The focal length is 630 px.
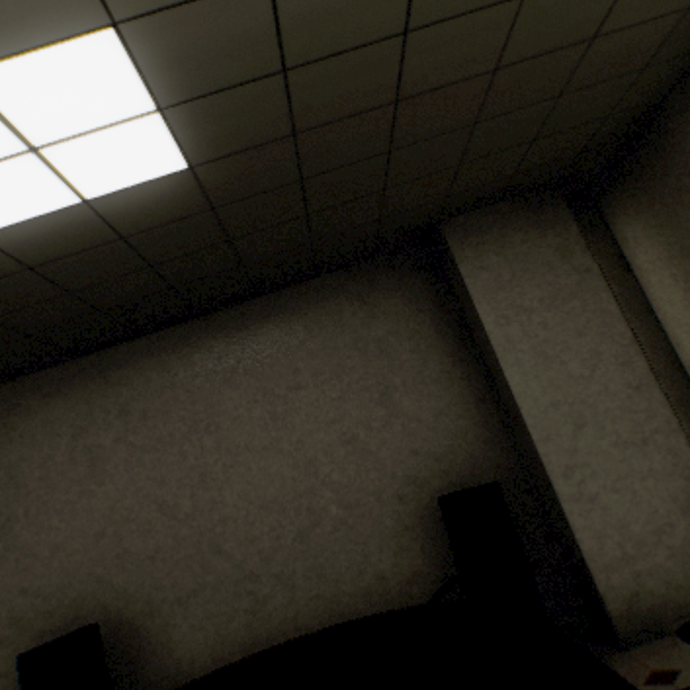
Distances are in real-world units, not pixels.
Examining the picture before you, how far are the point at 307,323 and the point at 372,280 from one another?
64 centimetres

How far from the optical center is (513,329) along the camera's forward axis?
15.3 feet

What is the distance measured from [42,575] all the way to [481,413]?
3444mm

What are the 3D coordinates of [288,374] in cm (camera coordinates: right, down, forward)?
(-46, 20, 500)

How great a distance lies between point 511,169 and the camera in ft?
13.8

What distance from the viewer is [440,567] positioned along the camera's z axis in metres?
4.78

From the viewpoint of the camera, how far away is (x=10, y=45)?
1.70 m

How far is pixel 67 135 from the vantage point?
7.24ft

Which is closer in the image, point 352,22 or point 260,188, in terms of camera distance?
point 352,22

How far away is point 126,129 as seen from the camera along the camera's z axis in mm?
2296

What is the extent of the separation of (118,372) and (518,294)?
3.17 meters

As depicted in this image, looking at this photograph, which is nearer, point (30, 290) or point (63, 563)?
point (30, 290)

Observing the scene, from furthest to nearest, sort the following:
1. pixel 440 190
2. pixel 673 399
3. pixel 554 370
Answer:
pixel 673 399 > pixel 554 370 > pixel 440 190

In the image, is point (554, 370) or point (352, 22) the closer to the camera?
point (352, 22)

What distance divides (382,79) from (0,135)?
1529mm

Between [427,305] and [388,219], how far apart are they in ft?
3.26

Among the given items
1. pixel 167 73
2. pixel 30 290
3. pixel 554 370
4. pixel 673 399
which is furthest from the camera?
pixel 673 399

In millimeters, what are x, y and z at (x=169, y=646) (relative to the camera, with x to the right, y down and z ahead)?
(-1241, 2046, 4689)

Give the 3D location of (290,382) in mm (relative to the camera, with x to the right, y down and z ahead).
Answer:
(-440, 261, 4992)

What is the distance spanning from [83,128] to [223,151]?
0.67 meters

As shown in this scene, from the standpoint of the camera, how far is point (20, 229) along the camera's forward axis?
2759mm

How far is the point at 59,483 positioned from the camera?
4.86 metres

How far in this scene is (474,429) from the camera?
16.2 ft
